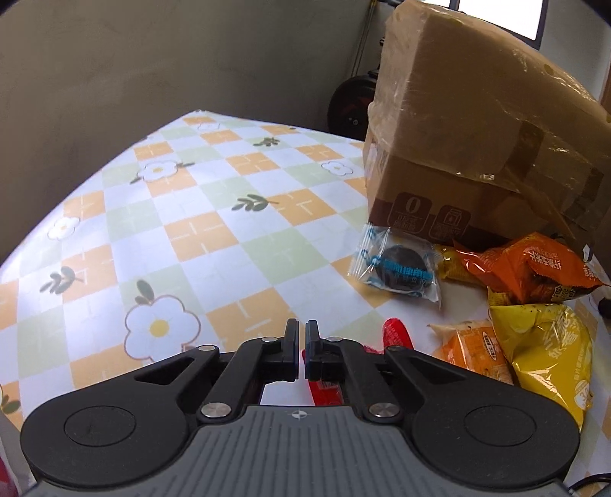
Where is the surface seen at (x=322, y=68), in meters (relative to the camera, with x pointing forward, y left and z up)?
(1.208, -0.103, 0.962)

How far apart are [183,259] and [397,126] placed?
20.7cm

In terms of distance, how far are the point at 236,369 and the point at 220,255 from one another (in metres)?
0.163

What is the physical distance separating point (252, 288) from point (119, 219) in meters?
0.166

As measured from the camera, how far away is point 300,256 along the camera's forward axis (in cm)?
24.4

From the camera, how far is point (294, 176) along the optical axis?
0.341 metres

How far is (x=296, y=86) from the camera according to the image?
47.03 inches

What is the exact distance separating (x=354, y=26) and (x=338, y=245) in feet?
4.970

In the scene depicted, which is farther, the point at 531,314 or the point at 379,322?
the point at 379,322

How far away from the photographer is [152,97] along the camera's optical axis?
0.801 metres

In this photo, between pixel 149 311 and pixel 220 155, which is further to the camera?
pixel 220 155

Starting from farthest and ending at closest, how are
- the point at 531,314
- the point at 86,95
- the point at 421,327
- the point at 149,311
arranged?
the point at 86,95, the point at 421,327, the point at 149,311, the point at 531,314

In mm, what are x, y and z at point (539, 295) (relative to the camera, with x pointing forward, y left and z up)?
(158, -177, -26)

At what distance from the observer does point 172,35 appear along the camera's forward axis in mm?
685

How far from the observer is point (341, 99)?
1.235m

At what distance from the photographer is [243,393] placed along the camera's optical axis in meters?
0.068

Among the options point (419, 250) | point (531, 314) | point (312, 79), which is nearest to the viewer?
point (531, 314)

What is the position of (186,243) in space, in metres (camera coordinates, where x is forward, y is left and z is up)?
(0.237, 0.102, 0.015)

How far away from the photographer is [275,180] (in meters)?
0.329

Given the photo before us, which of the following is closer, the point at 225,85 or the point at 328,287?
the point at 328,287

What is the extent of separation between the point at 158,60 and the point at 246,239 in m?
0.934

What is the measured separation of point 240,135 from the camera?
42.3cm

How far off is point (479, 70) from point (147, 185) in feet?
1.156
